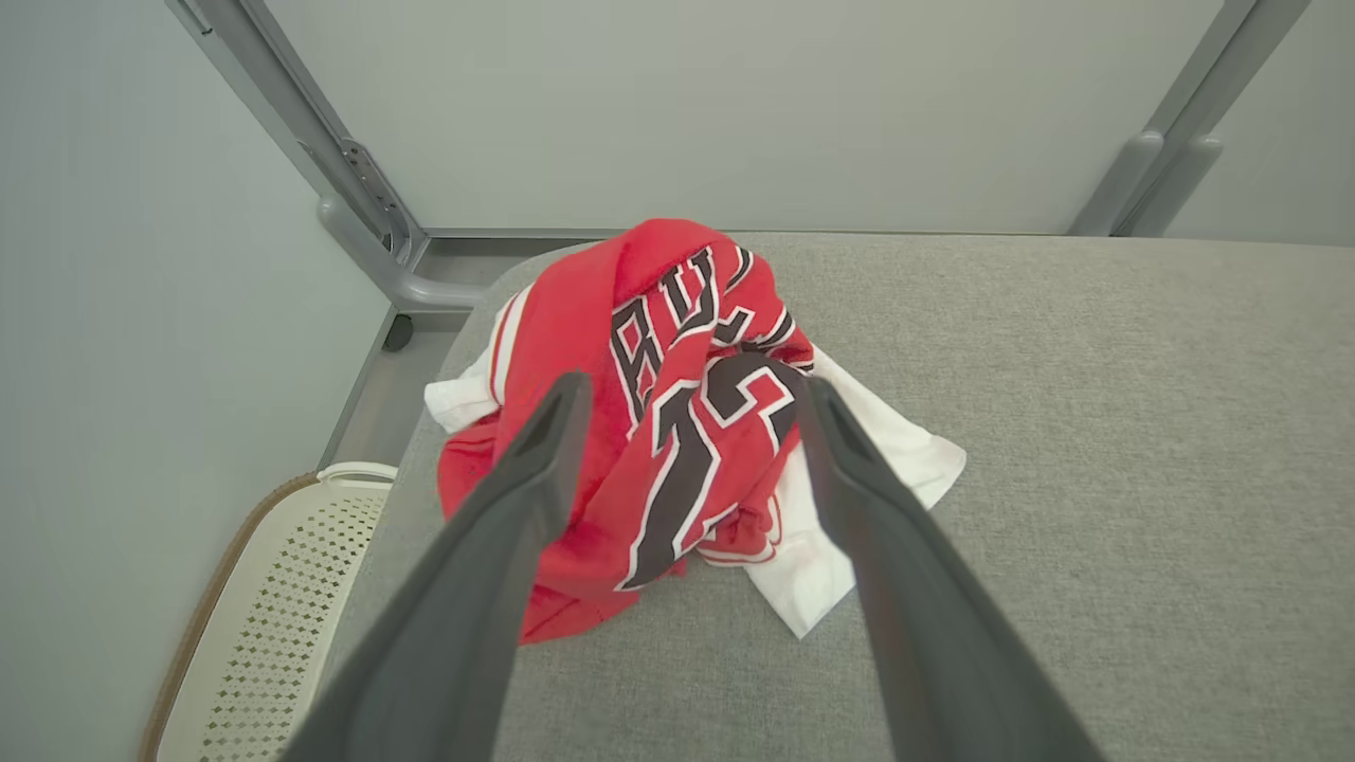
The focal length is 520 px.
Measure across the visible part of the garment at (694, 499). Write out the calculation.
Physical size: about 17.2 cm
Edges: (499, 313), (818, 618)
Size in the image = sqrt((818 - 499)^2 + (618 - 313)^2) = 441 px
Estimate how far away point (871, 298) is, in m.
0.29
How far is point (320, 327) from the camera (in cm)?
58.6
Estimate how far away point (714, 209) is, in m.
0.69
